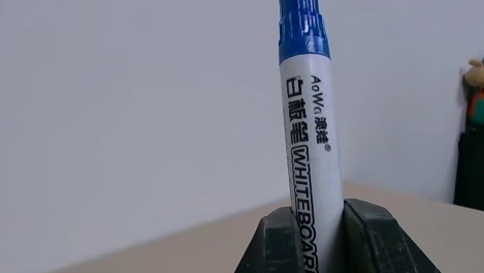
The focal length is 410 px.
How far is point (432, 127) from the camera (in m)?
1.002
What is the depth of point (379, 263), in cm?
6.9
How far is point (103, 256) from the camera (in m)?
0.527
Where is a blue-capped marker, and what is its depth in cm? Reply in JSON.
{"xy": [309, 108], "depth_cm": 9.7}
